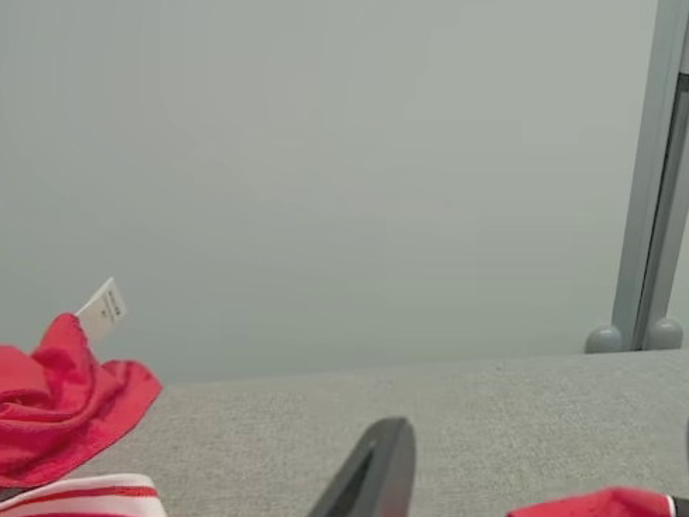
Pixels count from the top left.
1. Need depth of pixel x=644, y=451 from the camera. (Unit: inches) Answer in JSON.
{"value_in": 11.0}
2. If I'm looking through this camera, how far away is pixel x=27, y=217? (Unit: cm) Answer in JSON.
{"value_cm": 64.3}
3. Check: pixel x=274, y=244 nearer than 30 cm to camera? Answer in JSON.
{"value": false}
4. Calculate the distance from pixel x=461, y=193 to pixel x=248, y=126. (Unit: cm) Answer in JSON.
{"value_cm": 17.5}
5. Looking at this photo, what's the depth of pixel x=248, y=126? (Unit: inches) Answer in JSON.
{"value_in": 24.1}
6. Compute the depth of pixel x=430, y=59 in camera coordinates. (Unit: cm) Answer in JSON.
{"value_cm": 58.8}
